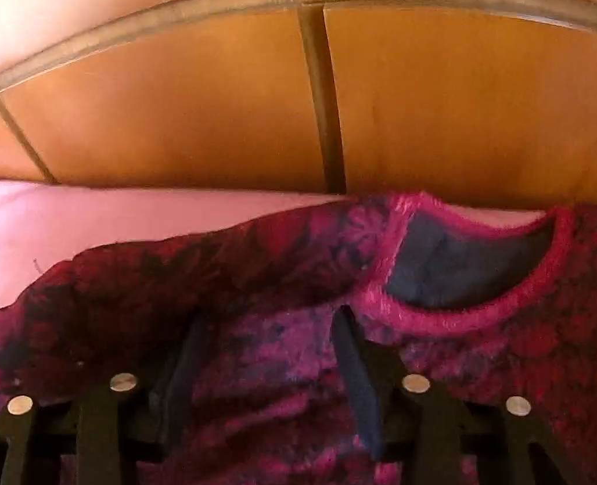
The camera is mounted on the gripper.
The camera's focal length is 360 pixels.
Taking depth into account, point x=266, y=124 and point x=441, y=137 are 0.151 m apart.
The estimated distance from point x=402, y=24 to point x=445, y=4 is 0.035 m.
The camera's distance to point x=402, y=24 comes out to 0.205 m.
Measured from the camera, the closer of point x=445, y=4 and point x=396, y=144 is point x=445, y=4.
